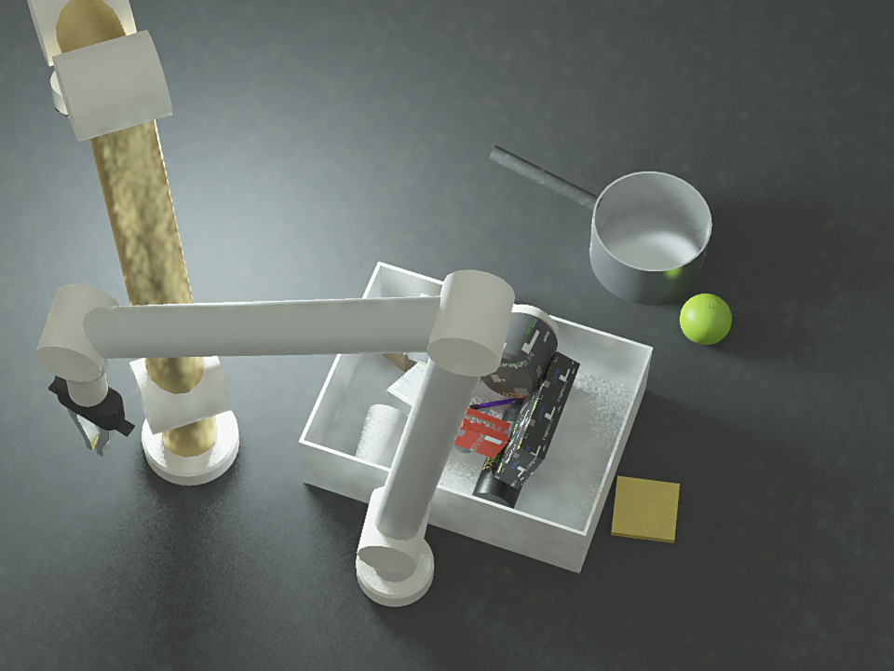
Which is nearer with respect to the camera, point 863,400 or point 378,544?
point 378,544

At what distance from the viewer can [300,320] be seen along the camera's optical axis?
2.393 metres

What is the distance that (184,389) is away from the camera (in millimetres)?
2842

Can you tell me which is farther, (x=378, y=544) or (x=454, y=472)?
(x=454, y=472)

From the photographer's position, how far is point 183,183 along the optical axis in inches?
128.26

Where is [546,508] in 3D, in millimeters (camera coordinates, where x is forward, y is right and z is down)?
(2994, 136, 236)

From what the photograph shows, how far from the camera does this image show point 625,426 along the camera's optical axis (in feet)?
9.631

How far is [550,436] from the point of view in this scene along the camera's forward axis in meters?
2.882

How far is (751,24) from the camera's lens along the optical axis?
342.0 centimetres

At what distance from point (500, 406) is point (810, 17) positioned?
854 millimetres

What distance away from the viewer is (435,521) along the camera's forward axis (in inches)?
116.93

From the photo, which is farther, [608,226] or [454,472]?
[608,226]

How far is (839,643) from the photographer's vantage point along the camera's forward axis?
290.3 centimetres

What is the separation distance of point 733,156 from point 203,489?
949mm

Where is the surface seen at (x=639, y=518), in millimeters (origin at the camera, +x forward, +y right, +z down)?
(2980, 262, 249)

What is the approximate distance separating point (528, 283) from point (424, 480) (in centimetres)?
62.4

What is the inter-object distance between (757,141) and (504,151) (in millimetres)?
421

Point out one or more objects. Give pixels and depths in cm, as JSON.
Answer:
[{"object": "pot", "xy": [636, 230], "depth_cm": 322.1}, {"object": "tile", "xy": [645, 509], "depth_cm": 298.8}]
